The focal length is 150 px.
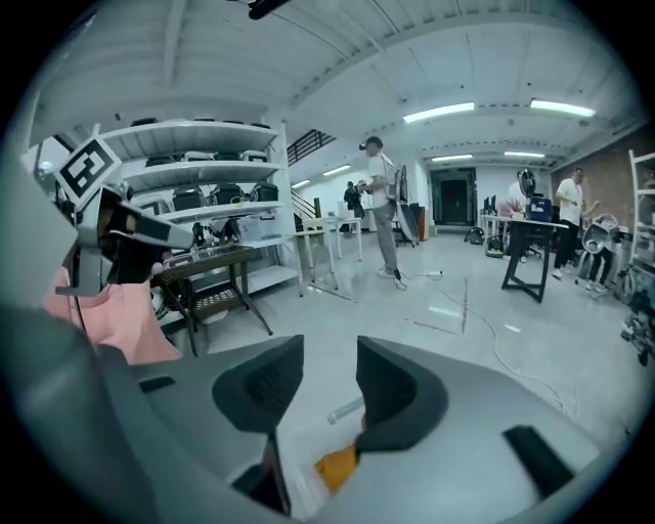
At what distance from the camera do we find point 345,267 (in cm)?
252.8

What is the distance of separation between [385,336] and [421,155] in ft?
19.061

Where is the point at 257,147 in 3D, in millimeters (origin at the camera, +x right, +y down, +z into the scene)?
(-977, -1542, 1688)

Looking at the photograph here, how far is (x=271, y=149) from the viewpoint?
1.770 meters

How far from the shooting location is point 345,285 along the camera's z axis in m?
1.865

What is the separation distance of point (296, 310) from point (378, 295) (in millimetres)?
833

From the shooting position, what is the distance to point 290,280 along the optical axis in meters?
2.173

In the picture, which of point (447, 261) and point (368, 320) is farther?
point (447, 261)

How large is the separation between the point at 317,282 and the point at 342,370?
1.318 metres

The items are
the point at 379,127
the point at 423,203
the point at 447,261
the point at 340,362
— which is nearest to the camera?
the point at 340,362

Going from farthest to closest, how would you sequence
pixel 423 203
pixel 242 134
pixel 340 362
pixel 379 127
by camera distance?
pixel 423 203, pixel 379 127, pixel 242 134, pixel 340 362

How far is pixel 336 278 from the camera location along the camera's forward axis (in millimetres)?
2095

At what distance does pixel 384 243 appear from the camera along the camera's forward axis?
1.784m

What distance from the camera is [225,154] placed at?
1259mm

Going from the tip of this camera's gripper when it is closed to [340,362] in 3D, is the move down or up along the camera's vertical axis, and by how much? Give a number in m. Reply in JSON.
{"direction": "down", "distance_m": 0.533}

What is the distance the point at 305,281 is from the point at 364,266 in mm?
1013

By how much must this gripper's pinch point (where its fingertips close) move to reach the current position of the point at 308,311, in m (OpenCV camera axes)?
(-0.190, 0.404, 1.273)

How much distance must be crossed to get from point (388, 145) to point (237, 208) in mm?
4714

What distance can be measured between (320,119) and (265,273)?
123.09 inches

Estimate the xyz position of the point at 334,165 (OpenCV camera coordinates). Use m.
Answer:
(0.160, -3.679, 5.293)

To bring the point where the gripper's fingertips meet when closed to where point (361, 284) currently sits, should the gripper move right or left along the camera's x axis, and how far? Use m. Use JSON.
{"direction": "right", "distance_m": 0.397}

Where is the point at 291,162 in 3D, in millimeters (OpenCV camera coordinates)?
(-1567, -4048, 5513)

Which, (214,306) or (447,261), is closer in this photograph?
(214,306)

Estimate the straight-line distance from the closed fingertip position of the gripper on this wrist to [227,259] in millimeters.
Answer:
885

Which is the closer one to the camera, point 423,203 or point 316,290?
point 316,290

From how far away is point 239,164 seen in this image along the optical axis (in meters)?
1.249

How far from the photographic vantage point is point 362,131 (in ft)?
10.307
